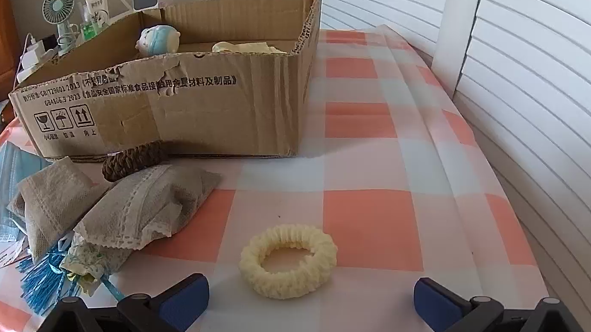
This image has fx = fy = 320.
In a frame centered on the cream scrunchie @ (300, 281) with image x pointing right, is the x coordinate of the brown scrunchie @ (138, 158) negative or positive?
negative
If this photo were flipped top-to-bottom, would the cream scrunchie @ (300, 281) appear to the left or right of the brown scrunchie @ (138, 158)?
right
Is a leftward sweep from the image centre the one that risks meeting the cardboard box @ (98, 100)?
yes
